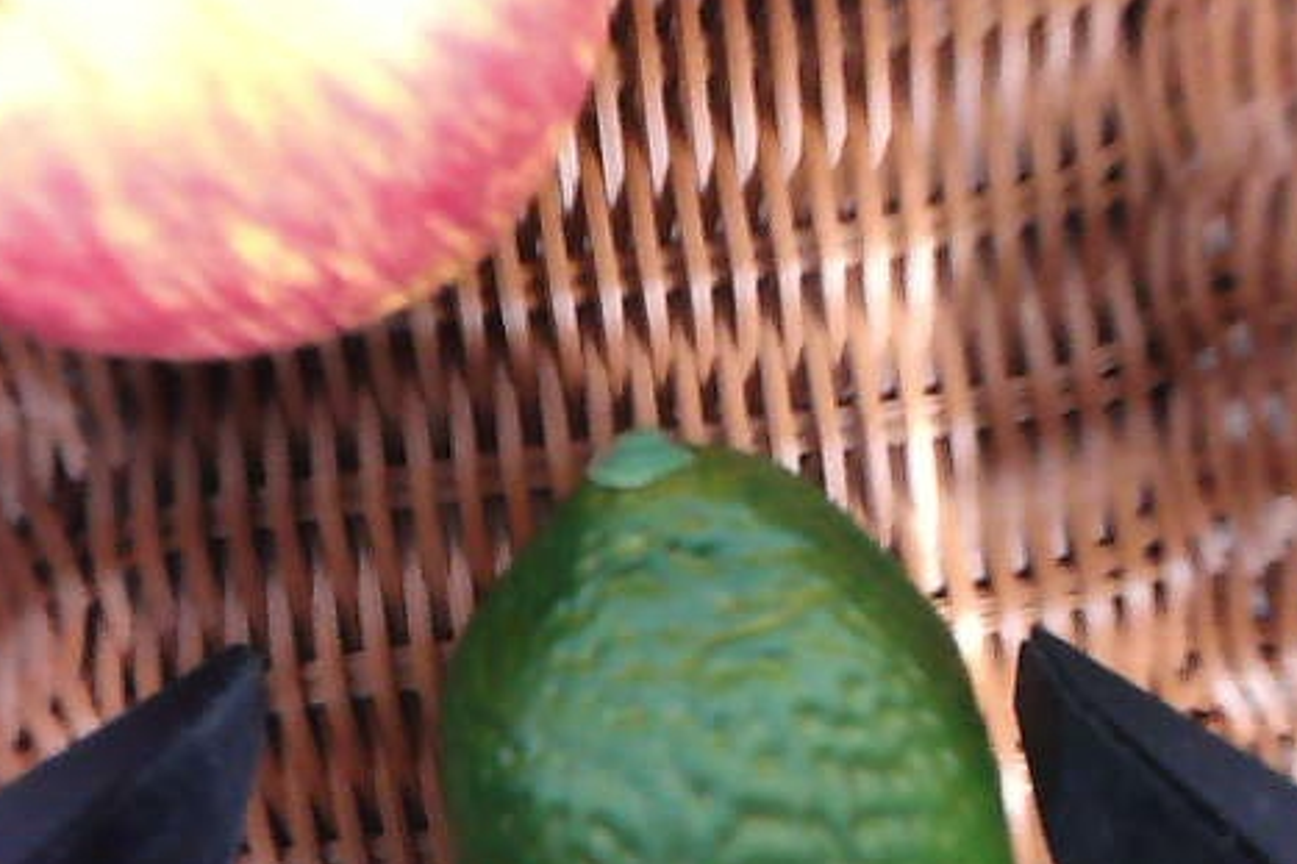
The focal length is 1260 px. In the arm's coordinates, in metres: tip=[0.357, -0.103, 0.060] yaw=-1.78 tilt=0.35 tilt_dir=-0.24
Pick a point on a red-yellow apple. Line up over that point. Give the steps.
Red-yellow apple: at (156, 12)
Going straight down, the gripper lands at: (655, 674)
Gap right in the picture ≈ -0.031 m
Gap up in the picture ≈ 0.052 m
Picture right, in the arm's axes = (cos(yaw), sin(yaw)) = (cos(-1.78), sin(-1.78)) = (-0.208, -0.978)
Picture up, in the arm's axes = (-sin(yaw), cos(yaw)) = (0.978, -0.208)
Move = gap right × picture right + gap up × picture up = -0.031 × (-0.208, -0.978) + 0.052 × (0.978, -0.208) = (0.057, 0.020) m
New position = tip + move = (0.357, -0.103) + (0.057, 0.020) = (0.414, -0.083) m
Distance to move = √(0.057² + 0.020²) = 0.060 m
Lined up before moving (within 0.02 m)? 0.060 ≥ 0.02, so no
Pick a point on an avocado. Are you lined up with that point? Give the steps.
Avocado: at (723, 770)
Going straight down, the gripper lands at: (655, 674)
Gap right in the picture ≈ 0.006 m
Gap up in the picture ≈ -0.002 m
Picture right, in the arm's axes = (cos(yaw), sin(yaw)) = (cos(-1.78), sin(-1.78)) = (-0.208, -0.978)
Picture up, in the arm's axes = (-sin(yaw), cos(yaw)) = (0.978, -0.208)
Move = gap right × picture right + gap up × picture up = 0.006 × (-0.208, -0.978) + (-0.002) × (0.978, -0.208) = (-0.003, -0.005) m
New position = tip + move = (0.357, -0.103) + (-0.003, -0.005) = (0.354, -0.108) m
Distance to move = √((-0.003)² + (-0.005)²) = 0.006 m
Lined up (within 0.02 m)? 0.006 < 0.02, so yes
